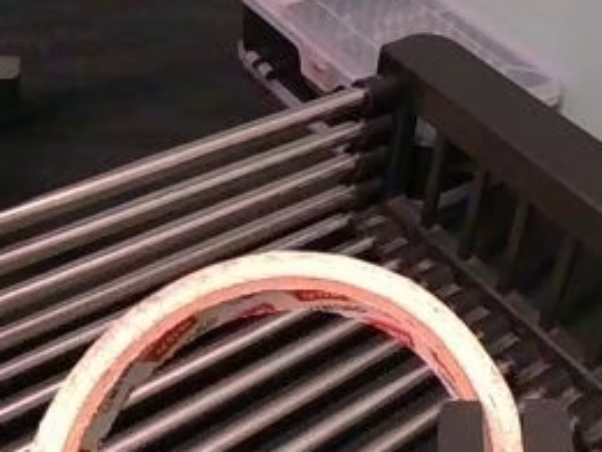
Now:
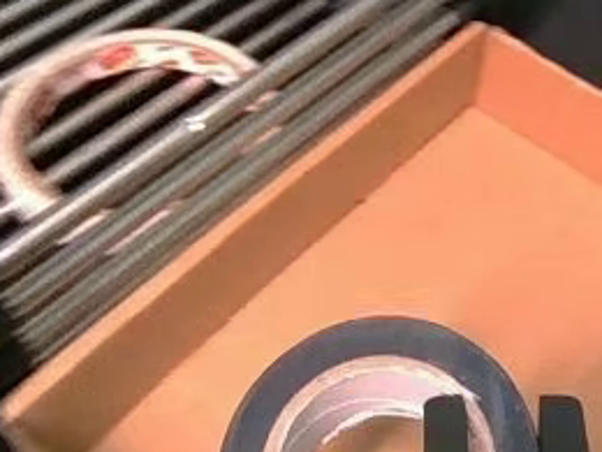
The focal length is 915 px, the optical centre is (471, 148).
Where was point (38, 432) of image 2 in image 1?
out of view
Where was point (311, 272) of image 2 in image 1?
out of view
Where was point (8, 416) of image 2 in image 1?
out of view
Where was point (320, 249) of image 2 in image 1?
out of view
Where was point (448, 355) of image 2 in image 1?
out of view
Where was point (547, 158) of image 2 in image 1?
out of view
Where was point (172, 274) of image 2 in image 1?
out of view
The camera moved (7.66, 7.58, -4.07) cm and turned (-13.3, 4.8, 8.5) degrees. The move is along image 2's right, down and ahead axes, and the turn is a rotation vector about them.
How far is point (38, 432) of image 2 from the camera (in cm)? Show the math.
Same point in image 1: out of view, so can't triangulate
Estimated depth ≈ 22.6 cm
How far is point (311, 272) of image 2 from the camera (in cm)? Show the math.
Same point in image 1: out of view, so can't triangulate
Estimated depth ≈ 29.7 cm
